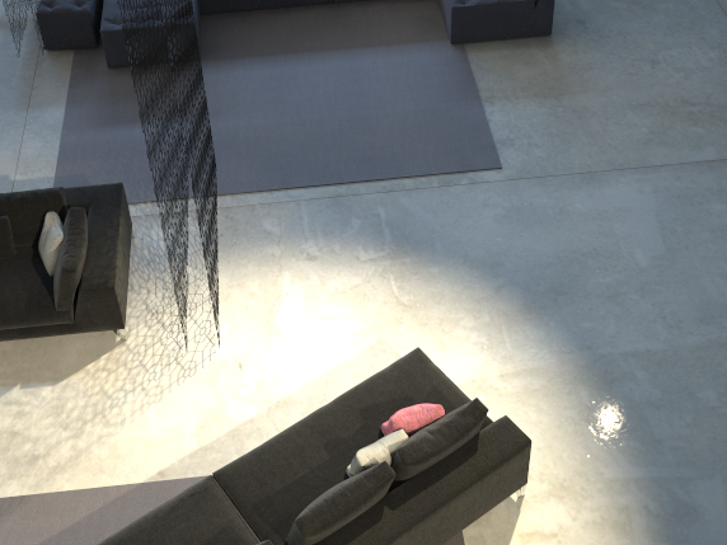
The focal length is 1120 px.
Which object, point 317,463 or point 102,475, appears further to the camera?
point 102,475

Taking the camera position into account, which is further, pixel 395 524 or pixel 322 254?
pixel 322 254

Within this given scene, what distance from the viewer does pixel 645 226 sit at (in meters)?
8.51

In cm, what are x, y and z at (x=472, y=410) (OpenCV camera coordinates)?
(61, 77, 650)

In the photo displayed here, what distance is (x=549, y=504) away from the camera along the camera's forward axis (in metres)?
6.96

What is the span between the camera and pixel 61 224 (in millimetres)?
7767

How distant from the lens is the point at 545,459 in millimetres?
7172

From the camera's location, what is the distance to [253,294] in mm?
8155

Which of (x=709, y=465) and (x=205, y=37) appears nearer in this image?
(x=709, y=465)

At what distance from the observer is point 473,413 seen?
21.3 feet

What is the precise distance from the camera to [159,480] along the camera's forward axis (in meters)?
7.12

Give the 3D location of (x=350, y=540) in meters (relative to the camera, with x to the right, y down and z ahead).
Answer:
(-0.07, 1.40, 6.19)

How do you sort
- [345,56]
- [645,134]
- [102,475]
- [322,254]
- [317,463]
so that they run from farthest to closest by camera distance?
[345,56], [645,134], [322,254], [102,475], [317,463]

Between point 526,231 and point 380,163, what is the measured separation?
4.46ft

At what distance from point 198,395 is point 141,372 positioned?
17.9 inches

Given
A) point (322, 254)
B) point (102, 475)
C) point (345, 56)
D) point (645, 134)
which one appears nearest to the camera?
point (102, 475)

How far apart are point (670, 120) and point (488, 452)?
408 centimetres

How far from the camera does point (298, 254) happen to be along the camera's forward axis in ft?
27.6

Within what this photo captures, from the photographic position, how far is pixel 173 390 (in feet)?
24.9

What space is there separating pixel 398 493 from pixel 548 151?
376cm

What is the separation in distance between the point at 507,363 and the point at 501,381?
16 cm

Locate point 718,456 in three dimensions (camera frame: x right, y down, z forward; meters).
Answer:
(2.18, 1.11, 7.15)

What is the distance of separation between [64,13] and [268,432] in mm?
4793
